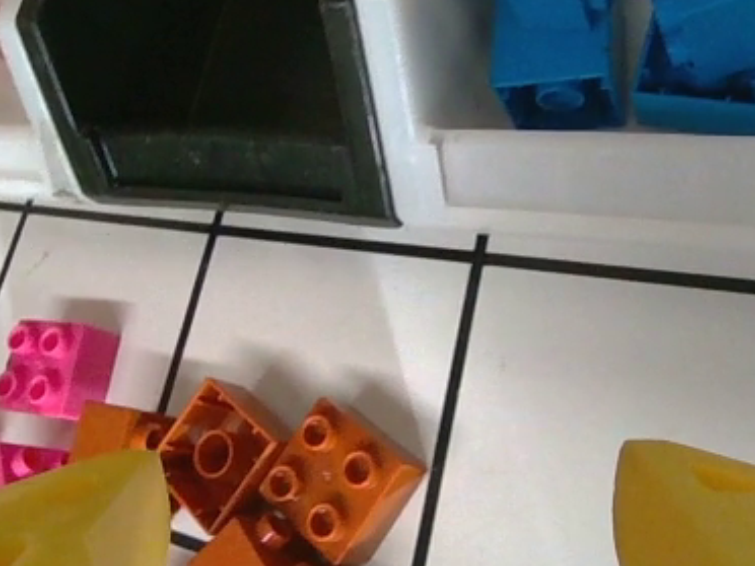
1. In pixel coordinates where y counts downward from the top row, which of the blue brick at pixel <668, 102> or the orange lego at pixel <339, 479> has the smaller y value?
the blue brick
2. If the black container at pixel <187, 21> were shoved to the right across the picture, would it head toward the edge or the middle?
the middle
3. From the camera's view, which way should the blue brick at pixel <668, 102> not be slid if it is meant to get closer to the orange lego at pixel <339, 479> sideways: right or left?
right
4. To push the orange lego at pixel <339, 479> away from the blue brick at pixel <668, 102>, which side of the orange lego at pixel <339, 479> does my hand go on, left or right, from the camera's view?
right
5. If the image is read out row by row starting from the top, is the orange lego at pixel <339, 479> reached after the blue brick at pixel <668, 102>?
yes
